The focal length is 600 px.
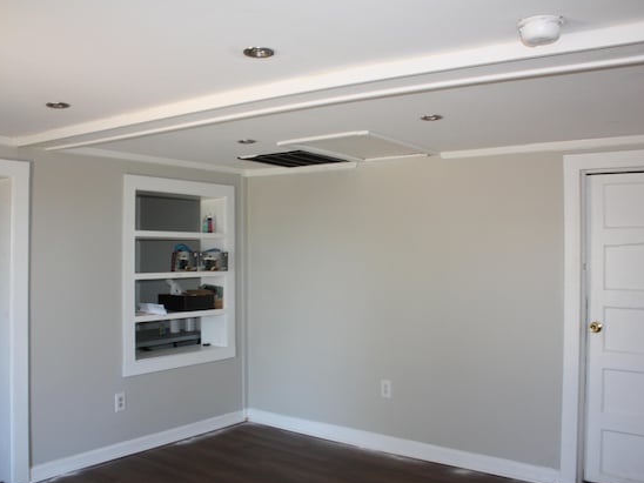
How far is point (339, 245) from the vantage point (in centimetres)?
455

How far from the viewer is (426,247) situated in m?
4.14

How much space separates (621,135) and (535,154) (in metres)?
0.50

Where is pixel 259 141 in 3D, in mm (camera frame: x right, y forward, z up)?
(-377, 3620, 600)

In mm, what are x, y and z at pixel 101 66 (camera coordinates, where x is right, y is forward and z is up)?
(-815, 2235, 648)

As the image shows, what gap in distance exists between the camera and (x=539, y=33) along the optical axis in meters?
1.76

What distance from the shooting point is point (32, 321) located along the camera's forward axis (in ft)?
12.2

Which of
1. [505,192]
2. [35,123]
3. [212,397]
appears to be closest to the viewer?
[35,123]

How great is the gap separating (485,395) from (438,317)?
0.58m

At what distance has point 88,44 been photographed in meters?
1.99

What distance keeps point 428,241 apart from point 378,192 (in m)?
0.53

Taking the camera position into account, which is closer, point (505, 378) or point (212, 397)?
point (505, 378)

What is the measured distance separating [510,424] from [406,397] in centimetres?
73

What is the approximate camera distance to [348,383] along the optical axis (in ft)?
14.7

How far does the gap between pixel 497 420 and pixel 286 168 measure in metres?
2.41

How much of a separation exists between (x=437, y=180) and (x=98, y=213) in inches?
90.4

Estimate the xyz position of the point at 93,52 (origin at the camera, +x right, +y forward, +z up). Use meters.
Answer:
(-0.79, 2.07, 0.65)

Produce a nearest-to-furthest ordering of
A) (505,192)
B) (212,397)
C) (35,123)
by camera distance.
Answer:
(35,123) → (505,192) → (212,397)

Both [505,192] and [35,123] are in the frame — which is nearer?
[35,123]

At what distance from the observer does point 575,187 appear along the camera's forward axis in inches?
142

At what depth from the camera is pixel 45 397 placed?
377cm

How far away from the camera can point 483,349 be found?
3921 mm
